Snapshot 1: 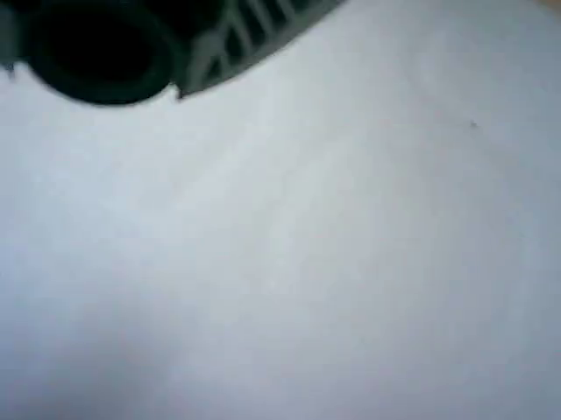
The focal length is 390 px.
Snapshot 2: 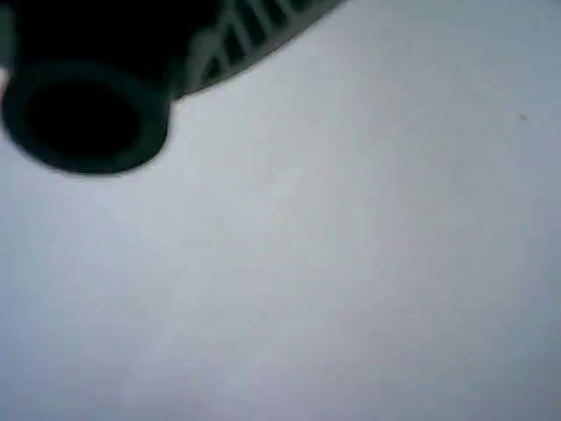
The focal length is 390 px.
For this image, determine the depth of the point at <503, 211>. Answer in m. 0.213 m
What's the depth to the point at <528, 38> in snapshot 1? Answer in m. 0.144 m
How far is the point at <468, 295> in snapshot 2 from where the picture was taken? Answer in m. 0.235 m
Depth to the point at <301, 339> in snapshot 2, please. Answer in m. 0.251 m
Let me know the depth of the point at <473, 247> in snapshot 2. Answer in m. 0.222 m
